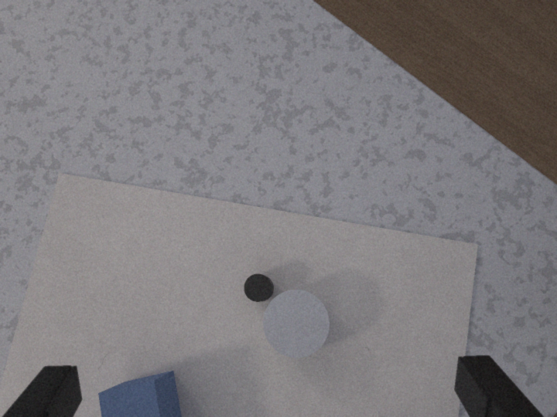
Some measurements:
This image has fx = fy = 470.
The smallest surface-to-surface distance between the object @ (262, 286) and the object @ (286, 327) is 0.004 m.
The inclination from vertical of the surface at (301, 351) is 90°.
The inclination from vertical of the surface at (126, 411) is 90°.
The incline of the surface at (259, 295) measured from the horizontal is 0°.
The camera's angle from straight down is 12°.
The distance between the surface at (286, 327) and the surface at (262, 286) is 0.038 m.
